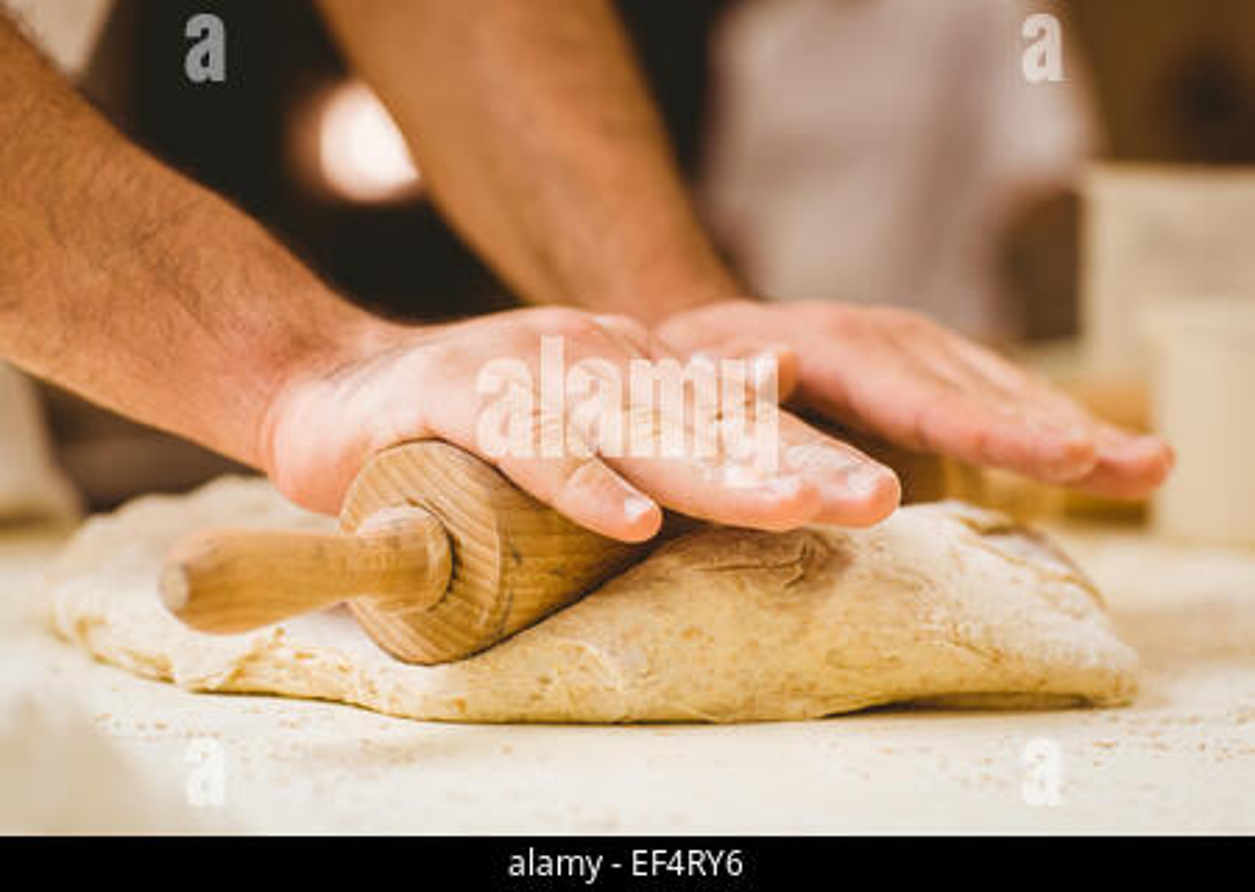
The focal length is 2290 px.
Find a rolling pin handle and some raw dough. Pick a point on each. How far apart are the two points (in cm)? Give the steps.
Rolling pin handle: pixel (305, 570), depth: about 62.4 cm
Raw dough: pixel (645, 623), depth: about 68.4 cm
Difference across the image: about 9.5 cm
Depth difference = 68.4 - 62.4 = 6.0 cm
Distance = sqrt(difference across the image^2 + depth difference^2) = sqrt(9.5^2 + 6.0^2) = 11.2 cm
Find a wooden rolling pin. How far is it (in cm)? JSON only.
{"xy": [402, 558], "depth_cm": 64.9}
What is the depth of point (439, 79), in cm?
99.3
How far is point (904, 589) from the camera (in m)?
0.702
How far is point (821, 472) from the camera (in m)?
0.657
